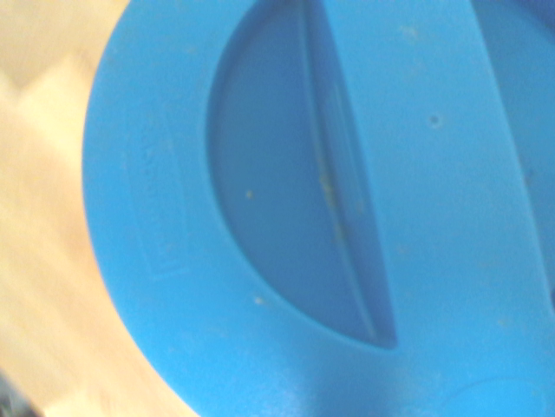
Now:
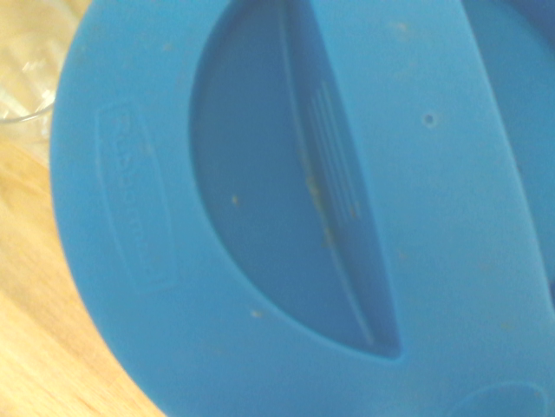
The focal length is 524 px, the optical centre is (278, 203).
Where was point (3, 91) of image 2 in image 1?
out of view
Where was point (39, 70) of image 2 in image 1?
out of view
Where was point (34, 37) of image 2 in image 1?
out of view
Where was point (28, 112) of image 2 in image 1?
out of view
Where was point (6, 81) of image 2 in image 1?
out of view
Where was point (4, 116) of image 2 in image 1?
out of view
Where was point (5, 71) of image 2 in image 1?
out of view
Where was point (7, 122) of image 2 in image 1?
out of view
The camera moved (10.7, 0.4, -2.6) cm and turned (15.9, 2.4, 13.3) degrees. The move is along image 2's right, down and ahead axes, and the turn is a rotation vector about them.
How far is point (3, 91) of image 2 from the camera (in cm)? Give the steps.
In image 1: out of view, so can't triangulate
Depth by eye ≈ 44.2 cm
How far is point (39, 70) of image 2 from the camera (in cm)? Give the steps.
In image 1: out of view, so can't triangulate
Depth by eye ≈ 45.0 cm
